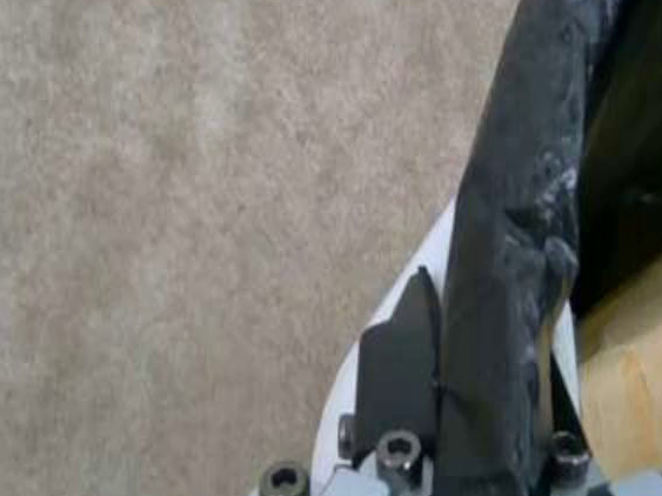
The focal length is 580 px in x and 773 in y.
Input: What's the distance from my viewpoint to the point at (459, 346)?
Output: 9.7 centimetres
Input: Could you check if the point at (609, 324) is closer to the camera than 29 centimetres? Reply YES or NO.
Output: YES
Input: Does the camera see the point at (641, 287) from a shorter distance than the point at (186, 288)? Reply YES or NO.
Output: YES
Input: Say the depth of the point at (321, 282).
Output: 56.1 centimetres
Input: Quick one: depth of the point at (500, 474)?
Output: 8.5 centimetres
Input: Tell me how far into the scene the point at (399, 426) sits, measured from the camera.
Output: 10.1 centimetres
